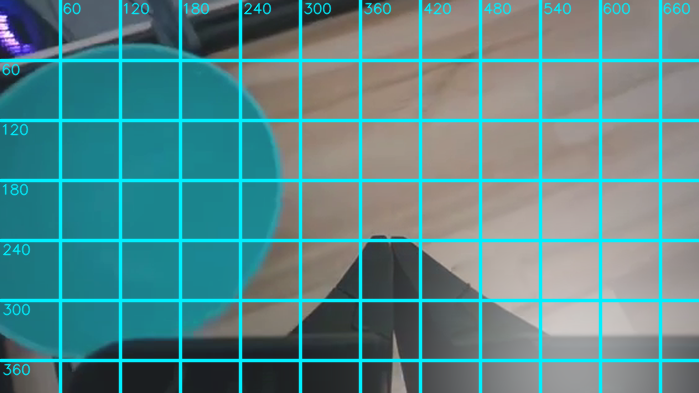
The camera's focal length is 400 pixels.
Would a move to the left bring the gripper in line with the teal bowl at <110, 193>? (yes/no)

yes

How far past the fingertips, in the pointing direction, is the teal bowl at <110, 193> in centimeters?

approx. 12.6 cm

